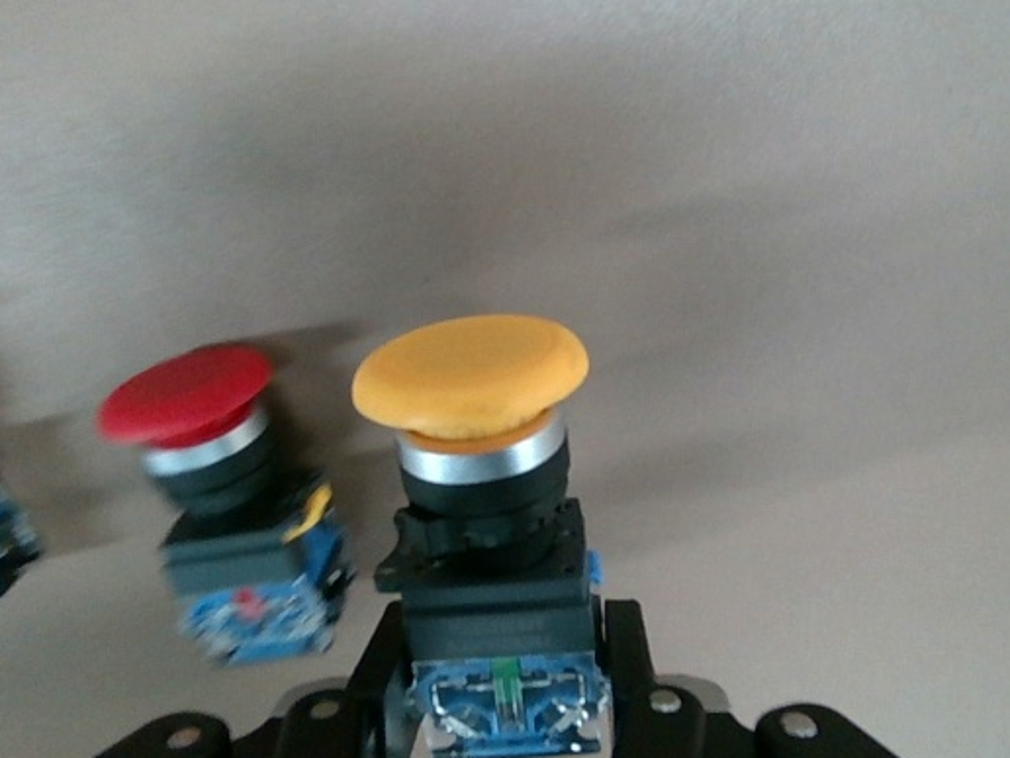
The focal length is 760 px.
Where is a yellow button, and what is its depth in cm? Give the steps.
Position in the image: (464, 379)
Opposite edges: (355, 378), (584, 378)
Size in the image = 584 − 355 = 229 px
Actual size ≈ 3.8 cm
Distance from the camera = focal length × actual size / size in the image = 760 × 3.8 / 229 = 12.6 cm
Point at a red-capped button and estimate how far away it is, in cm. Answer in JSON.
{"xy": [190, 398], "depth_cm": 17.4}
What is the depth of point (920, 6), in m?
0.166
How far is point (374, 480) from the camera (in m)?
0.211
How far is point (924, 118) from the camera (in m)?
0.175
